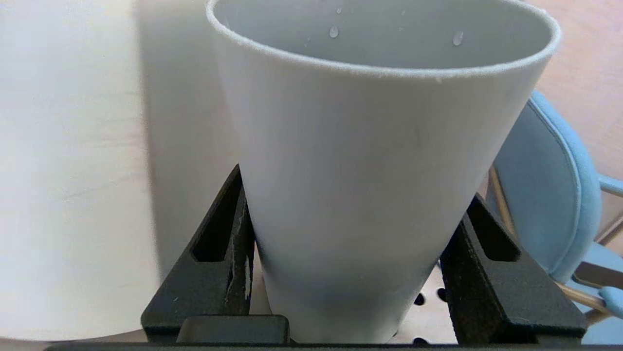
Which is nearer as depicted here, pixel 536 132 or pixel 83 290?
pixel 83 290

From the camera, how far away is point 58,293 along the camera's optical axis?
0.458ft

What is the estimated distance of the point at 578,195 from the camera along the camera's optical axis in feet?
1.90

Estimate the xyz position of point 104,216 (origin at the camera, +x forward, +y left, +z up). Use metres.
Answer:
(0.117, 0.076, -0.014)

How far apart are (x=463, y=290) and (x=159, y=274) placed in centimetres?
12.4

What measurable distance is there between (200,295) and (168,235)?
6.1 centimetres

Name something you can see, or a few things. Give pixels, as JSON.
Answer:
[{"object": "cup", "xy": [365, 170]}]

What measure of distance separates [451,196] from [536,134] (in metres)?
0.92

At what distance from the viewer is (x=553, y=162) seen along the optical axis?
695 millimetres

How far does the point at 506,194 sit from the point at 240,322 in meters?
1.01

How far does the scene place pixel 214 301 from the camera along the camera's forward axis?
0.252ft

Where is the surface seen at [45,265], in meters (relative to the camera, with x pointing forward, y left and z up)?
(0.129, 0.108, -0.036)

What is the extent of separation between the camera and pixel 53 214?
0.11 meters

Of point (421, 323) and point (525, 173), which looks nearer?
point (421, 323)

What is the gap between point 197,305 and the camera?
7.5cm

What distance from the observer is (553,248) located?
2.029 ft

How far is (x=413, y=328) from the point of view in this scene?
13.2cm
